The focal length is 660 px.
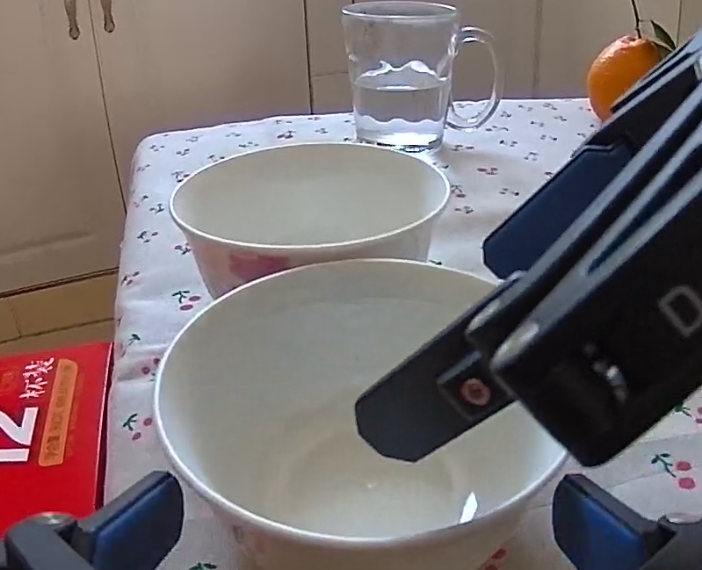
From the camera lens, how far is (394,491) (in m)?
0.18

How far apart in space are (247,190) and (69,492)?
0.485ft

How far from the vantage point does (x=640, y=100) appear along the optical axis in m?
0.16

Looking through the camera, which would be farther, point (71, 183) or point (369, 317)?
point (71, 183)

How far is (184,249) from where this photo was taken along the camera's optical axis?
329 millimetres

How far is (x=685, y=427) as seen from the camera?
8.21 inches

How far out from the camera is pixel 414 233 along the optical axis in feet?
0.73

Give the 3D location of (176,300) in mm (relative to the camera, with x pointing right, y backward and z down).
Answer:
(-79, -288, 7)

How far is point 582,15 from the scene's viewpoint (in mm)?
1202

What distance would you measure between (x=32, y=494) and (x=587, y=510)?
0.20 metres

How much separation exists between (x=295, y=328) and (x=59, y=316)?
118.5 centimetres

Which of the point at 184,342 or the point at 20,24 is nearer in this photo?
the point at 184,342

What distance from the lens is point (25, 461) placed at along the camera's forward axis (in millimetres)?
238

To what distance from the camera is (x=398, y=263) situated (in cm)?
19.7

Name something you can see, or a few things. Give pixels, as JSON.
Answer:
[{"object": "orange", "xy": [622, 75]}]

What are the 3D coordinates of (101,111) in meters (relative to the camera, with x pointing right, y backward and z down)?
(-0.439, -1.068, -0.308)

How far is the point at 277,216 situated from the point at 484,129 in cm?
24.4

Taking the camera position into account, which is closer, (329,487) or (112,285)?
(329,487)
